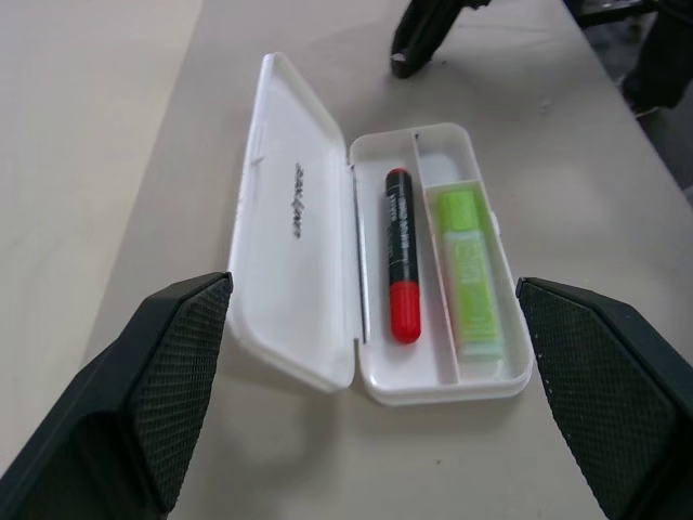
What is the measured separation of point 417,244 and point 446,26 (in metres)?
0.18

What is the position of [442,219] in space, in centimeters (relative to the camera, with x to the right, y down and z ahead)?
(5.9, -2.6, 26.3)

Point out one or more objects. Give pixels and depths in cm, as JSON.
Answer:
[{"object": "red marker", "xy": [400, 261], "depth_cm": 24.8}, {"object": "green marker", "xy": [468, 272], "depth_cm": 23.9}]

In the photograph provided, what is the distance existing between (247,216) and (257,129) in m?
0.05

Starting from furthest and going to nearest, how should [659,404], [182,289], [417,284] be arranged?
[417,284], [182,289], [659,404]

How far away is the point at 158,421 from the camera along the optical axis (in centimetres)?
6.4

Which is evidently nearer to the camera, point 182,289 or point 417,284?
point 182,289

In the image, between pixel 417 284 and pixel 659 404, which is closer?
pixel 659 404

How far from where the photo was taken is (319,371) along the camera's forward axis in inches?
7.22

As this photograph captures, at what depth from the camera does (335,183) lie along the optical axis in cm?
27.4

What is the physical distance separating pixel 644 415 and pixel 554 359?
25 mm

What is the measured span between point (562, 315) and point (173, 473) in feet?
0.25

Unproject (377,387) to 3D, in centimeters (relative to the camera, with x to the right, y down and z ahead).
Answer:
(1.6, 6.4, 21.6)

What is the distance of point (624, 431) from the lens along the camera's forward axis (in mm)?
65

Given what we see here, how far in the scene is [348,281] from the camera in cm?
24.1

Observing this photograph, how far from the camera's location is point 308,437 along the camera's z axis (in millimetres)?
216

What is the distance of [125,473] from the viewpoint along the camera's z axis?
2.39 inches

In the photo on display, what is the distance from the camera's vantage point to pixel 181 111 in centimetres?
42.0
